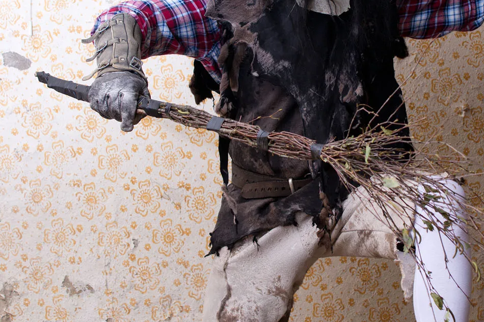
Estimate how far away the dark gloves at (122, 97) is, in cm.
408.0
